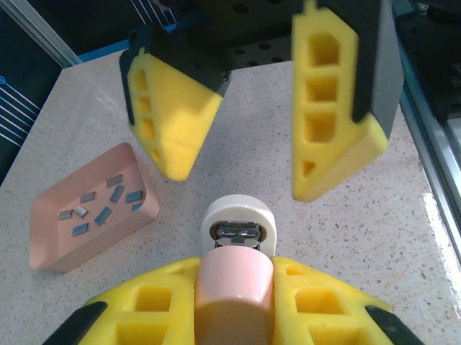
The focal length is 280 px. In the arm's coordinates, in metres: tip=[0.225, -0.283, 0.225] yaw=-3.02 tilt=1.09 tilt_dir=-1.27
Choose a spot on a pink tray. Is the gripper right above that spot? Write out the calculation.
Pink tray: at (56, 251)
Spot straight below the gripper: (234, 274)
Error right in the picture: about -0.343 m
Error up in the picture: about 0.104 m
Picture right, in the arm's axes = (cos(yaw), sin(yaw)) = (cos(-3.02), sin(-3.02)) = (-0.993, -0.121)
Picture up, in the arm's axes = (-sin(yaw), cos(yaw)) = (0.121, -0.993)
Move = error right * picture right + error up * picture up = -0.343 * (-0.993, -0.121) + 0.104 * (0.121, -0.993) = (0.353, -0.062) m
New position = tip + move = (0.225, -0.283) + (0.353, -0.062) = (0.578, -0.345) m
Length of the move = sqrt(0.353^2 + (-0.062)^2) = 0.358 m
Lined up (within 0.02 m)? 0.358 >= 0.02, so no
